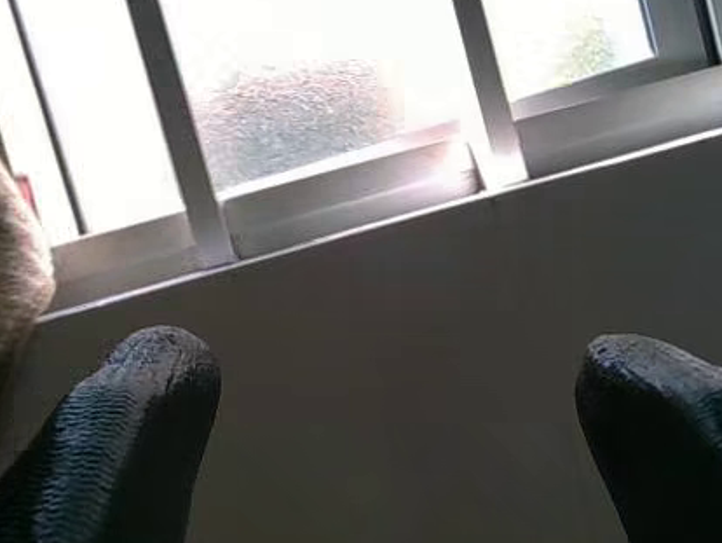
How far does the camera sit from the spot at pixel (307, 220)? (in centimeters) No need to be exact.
42 cm
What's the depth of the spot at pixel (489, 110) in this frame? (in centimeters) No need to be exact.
40 cm
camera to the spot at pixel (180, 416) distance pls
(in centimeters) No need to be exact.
8 cm
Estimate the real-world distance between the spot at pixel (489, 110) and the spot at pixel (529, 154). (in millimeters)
45 mm
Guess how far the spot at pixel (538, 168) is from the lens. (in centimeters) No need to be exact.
43 cm
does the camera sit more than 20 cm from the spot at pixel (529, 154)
Yes
